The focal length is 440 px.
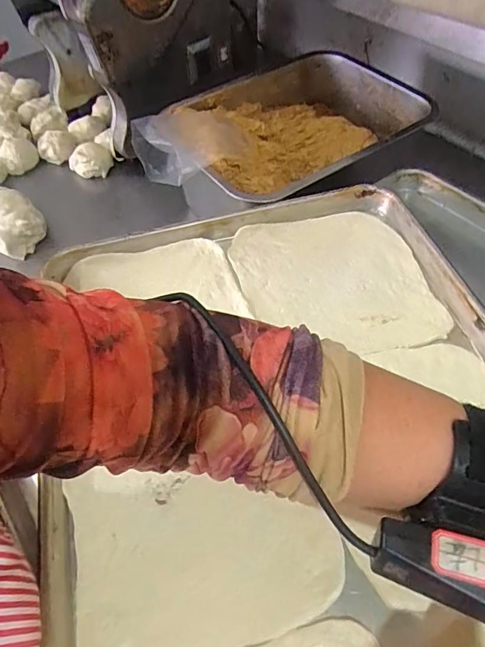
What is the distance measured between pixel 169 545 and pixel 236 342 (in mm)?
191

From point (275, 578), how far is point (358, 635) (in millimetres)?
63

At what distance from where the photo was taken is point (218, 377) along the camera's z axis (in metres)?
0.224

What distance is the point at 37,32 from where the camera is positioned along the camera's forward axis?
2.501 ft

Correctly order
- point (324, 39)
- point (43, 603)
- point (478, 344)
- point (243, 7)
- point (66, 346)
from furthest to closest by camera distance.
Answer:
point (243, 7) > point (324, 39) > point (478, 344) > point (43, 603) > point (66, 346)

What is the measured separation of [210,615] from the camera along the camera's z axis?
11.84 inches

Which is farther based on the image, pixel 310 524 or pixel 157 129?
pixel 157 129

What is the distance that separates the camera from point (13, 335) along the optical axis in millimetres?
179

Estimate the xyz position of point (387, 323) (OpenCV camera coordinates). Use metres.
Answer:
(0.144, 0.000, 0.437)

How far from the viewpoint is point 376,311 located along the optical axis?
0.445 m

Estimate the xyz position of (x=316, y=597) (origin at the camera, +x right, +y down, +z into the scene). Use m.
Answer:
(0.051, 0.188, 0.302)

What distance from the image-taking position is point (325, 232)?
0.513 m

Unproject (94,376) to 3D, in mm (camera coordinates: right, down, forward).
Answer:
(-65, 24, 194)

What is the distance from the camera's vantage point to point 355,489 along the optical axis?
23.3 cm

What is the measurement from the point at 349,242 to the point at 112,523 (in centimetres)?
36.8

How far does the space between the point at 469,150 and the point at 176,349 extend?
0.849 meters

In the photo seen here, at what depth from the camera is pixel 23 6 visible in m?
0.730

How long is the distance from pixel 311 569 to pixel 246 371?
0.583 ft

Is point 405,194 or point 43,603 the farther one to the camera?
point 405,194

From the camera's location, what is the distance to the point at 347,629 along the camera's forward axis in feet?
0.961

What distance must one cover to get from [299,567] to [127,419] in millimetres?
192

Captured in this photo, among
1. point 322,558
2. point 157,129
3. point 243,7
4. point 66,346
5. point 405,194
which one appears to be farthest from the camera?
point 243,7

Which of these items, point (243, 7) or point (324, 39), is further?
point (243, 7)
